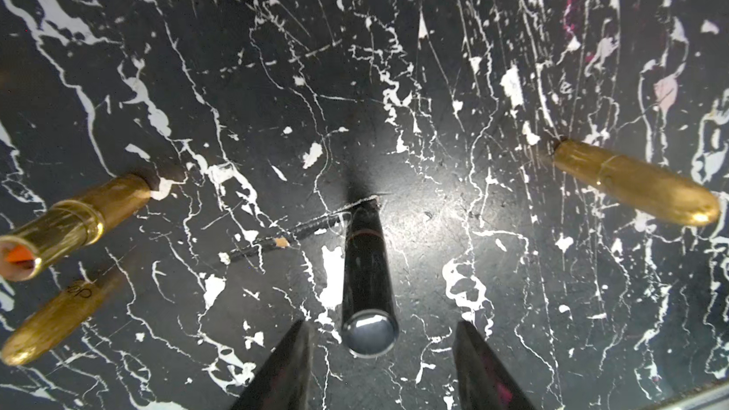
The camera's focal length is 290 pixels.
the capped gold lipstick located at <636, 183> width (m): 0.018
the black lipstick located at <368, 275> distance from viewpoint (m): 0.113
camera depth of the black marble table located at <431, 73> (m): 0.151
